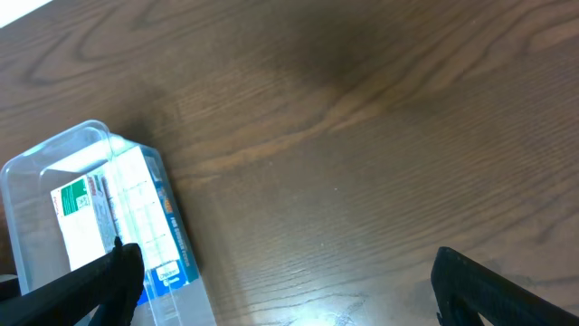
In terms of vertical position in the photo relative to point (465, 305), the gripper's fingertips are further up.
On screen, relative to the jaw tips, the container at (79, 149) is higher.
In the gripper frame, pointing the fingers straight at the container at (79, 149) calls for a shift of 22 centimetres left and 4 centimetres down.
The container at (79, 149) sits 30 centimetres from the gripper's fingertips.
